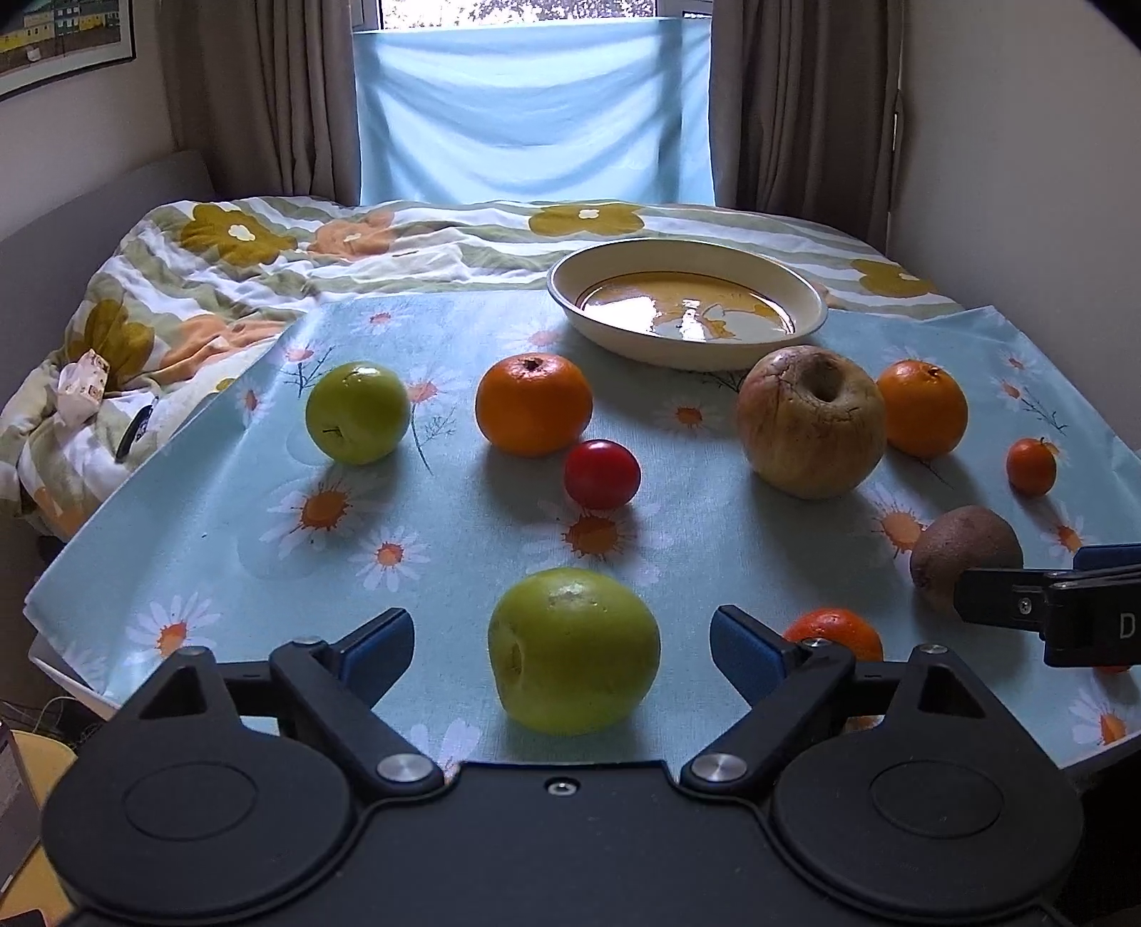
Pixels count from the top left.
(1) With the gripper fingers opening to 30mm, is the orange at (533, 400) narrow enough to fit between them? Return a boolean.
Solution: false
(2) The direction from the orange at (533, 400) to the daisy-print cloth at (239, 545) in the image: down or up?
Solution: down
(3) With the daisy-print cloth at (239, 545) as the fixed target, is the bowl at (699, 349) moved down or up in the image?
Solution: down
(4) Toward which side of the frame must the orange at (533, 400) be moved to get to the daisy-print cloth at (239, 545)? Say left or right.
Solution: left
(5) The daisy-print cloth at (239, 545) is the target. Which way does the bowl at (699, 349) have to move in the image to reach it, right or left?
Solution: left
